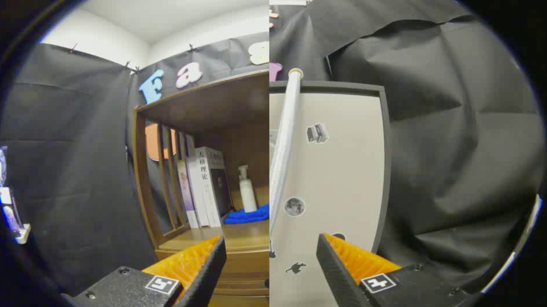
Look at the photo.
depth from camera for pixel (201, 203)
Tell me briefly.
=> 0.501 meters.
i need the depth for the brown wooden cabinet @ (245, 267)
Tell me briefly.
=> Depth: 0.282 meters.
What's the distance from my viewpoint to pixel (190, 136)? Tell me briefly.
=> It's roughly 0.653 meters from the lens.
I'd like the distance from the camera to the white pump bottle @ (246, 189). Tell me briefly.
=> It's 0.612 meters away.
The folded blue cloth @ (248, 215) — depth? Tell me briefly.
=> The folded blue cloth @ (248, 215) sits about 0.520 meters away.
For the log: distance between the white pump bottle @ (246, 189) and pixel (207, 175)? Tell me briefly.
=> They're about 0.157 meters apart.
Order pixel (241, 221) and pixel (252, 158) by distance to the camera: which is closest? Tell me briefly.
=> The nearer one is pixel (241, 221).
